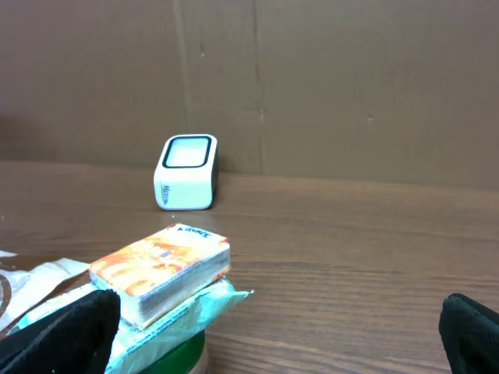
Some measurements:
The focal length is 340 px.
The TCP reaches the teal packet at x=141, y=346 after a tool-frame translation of 0.077 metres left, 0.086 metres down and 0.058 metres forward.
